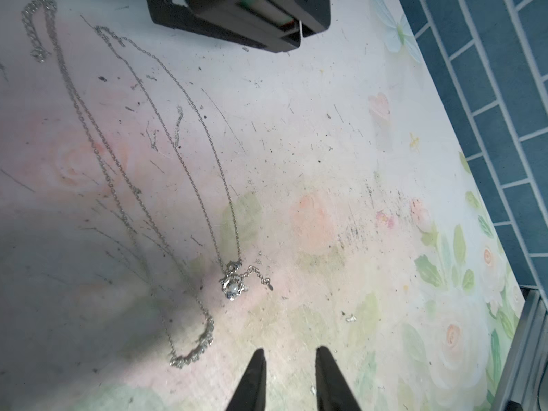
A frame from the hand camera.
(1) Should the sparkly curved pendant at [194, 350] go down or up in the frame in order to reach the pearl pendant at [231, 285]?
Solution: Up.
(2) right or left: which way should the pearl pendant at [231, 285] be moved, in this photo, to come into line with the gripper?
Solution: Right.
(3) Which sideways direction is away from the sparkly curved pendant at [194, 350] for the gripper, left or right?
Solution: Right.
